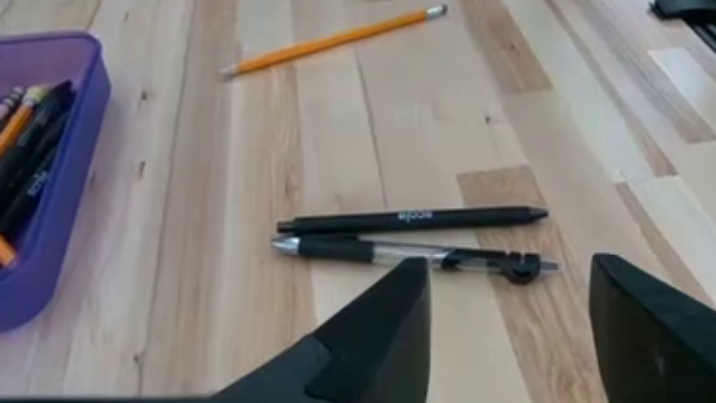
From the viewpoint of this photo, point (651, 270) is 307mm away.
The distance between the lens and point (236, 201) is 367mm.
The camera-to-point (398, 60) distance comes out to 462mm.
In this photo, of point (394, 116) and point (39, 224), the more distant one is point (394, 116).
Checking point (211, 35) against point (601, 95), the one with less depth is point (601, 95).
